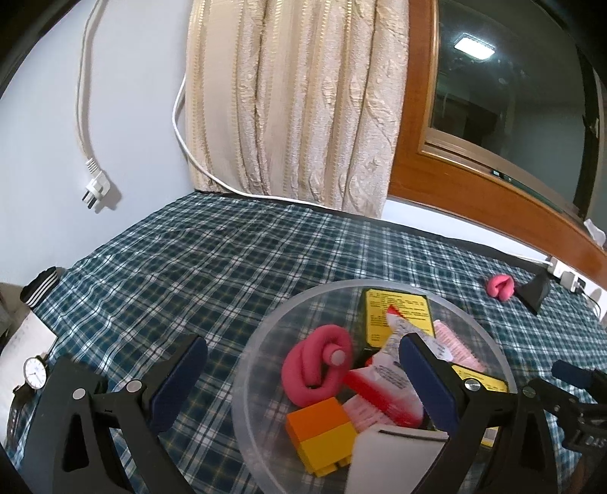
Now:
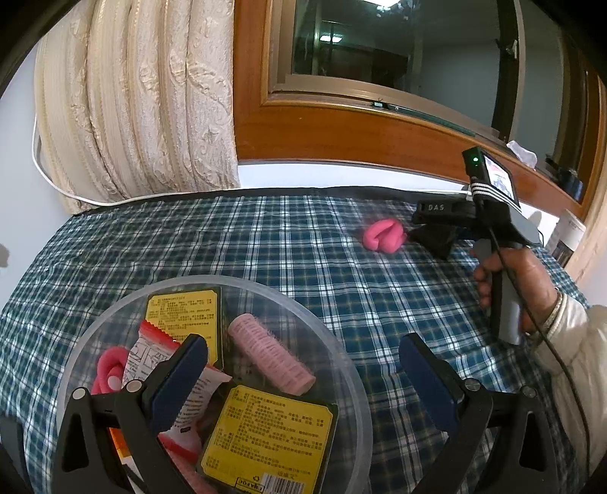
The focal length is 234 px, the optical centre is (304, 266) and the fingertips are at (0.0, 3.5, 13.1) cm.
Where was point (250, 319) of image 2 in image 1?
[443, 324]
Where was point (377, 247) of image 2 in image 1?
[496, 294]
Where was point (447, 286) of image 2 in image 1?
[539, 334]
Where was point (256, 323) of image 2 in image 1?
[447, 327]
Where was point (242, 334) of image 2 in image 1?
[440, 334]
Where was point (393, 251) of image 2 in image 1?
[505, 300]
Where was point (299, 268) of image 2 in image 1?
[449, 298]
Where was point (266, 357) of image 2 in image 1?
[459, 351]
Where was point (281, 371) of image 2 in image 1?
[469, 361]
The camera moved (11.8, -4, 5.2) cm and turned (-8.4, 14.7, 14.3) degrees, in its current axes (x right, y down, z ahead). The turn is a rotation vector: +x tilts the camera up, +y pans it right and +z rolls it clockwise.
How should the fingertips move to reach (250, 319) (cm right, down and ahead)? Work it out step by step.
Match in image 1: (443, 324)
Lens distortion: too large to triangulate
Depth ≈ 15.7 cm
Right of the camera ≈ -3.8 cm
Down from the camera ≈ 3.6 cm
From the fingertips = (right, down, depth) - fingertips = (-3.8, 3.6, 15.7) - (0.0, 3.5, 13.1) = (-3.8, 0.1, 2.6) cm
Between the fingers? no
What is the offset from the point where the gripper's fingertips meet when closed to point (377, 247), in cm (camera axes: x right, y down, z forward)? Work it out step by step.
Match in image 1: (496, 294)
Lens distortion: too large to triangulate
Depth ≈ 26.3 cm
Right of the camera ≈ 8.4 cm
Down from the camera ≈ -2.3 cm
From the fingertips = (right, down, depth) - fingertips = (8.4, -2.3, 26.3) - (0.0, 3.5, 13.1) = (8.4, -5.8, 13.2) cm
Between the fingers? no
